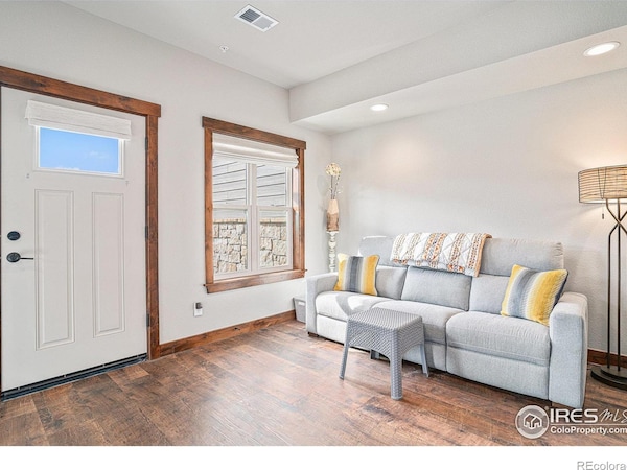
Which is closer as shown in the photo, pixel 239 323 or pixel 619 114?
pixel 619 114

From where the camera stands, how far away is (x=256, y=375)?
266 centimetres

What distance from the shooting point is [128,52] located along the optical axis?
110 inches

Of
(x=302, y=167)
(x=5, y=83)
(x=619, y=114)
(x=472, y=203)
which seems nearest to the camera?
(x=5, y=83)

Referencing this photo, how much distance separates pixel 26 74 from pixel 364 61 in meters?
2.72

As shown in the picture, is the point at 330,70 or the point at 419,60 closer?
the point at 419,60

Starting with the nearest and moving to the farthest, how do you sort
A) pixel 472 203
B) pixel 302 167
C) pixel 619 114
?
1. pixel 619 114
2. pixel 472 203
3. pixel 302 167

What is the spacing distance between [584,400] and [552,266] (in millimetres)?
949

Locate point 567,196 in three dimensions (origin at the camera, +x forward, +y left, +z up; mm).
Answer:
(2956, -2173, 326)

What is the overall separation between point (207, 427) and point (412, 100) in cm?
322

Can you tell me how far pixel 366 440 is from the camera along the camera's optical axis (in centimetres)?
185

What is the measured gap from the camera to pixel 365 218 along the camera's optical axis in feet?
14.4

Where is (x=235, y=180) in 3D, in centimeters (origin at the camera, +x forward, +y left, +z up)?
(382, 87, 61)

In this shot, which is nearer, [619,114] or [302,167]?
[619,114]

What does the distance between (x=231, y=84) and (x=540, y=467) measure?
12.5 feet

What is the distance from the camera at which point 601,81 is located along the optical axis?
278 centimetres

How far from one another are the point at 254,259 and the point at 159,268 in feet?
3.79

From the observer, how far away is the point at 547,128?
9.97 feet

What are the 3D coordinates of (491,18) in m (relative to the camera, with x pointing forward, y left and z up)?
(2.57, -1.32, 1.61)

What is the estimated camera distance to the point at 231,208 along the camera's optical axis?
3.74 metres

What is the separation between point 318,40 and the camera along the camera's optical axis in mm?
2959

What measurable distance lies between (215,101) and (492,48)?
97.2 inches

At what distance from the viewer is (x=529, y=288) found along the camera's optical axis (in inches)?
99.3
